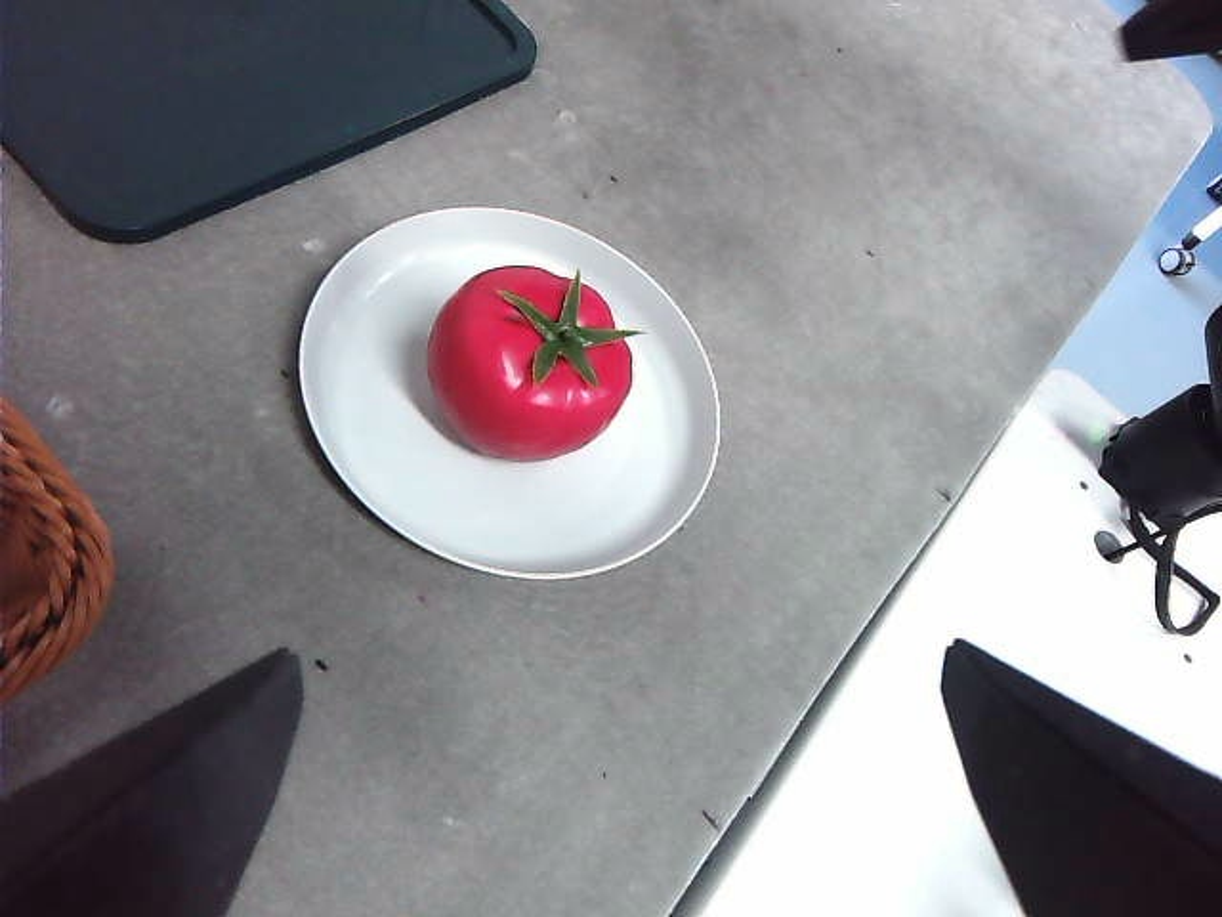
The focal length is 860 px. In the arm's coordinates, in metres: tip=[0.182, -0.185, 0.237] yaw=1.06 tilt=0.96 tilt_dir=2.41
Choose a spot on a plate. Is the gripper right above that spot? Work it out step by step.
Plate: pixel (650, 459)
Where the gripper would land: (442, 876)
Offset right in the image ~ 0.074 m
Offset up in the image ~ 0.177 m
Image right, in the arm's axes = (cos(yaw), sin(yaw)) = (cos(1.06), sin(1.06)) = (0.489, 0.872)
Image up, in the arm's axes = (-sin(yaw), cos(yaw)) = (-0.872, 0.489)
Move = offset right * image right + offset up * image up = 0.074 * (0.489, 0.872) + 0.177 * (-0.872, 0.489) = (-0.118, 0.151) m
Target = tip + move = (0.182, -0.185) + (-0.118, 0.151) = (0.064, -0.034) m
Distance to move = sqrt((-0.118)**2 + 0.151**2) = 0.192 m
Lined up (within 0.02 m)? 0.192 >= 0.02, so no
